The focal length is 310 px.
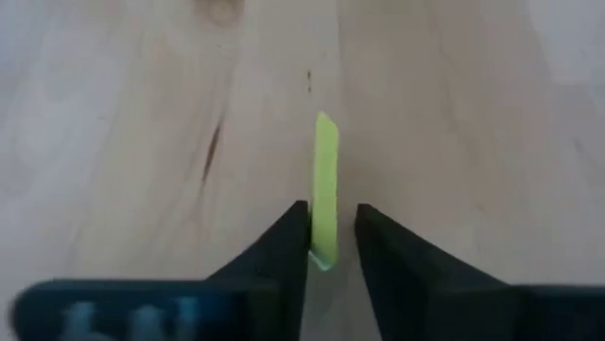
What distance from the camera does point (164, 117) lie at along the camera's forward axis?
10.6cm

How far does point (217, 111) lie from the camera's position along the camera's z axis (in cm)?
10.8

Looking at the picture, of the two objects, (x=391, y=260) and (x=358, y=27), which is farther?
(x=358, y=27)

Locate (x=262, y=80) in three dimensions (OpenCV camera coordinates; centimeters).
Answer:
(-1.4, -3.3, 11.3)

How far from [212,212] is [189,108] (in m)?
0.040

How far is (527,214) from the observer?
0.098 m

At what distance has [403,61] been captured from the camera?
11.9cm

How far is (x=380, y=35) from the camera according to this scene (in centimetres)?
12.3

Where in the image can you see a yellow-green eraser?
(325, 185)

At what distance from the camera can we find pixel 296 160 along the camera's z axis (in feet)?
0.320

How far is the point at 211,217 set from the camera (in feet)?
0.297

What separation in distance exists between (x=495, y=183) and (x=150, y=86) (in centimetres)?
12.5

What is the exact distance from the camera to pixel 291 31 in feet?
0.399

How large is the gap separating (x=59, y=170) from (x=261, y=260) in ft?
0.258

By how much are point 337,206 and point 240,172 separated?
0.031 m

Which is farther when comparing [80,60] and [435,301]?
[80,60]

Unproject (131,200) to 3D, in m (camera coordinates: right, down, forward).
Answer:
(-0.053, 0.009, 0.095)

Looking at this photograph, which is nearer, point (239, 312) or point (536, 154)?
point (239, 312)
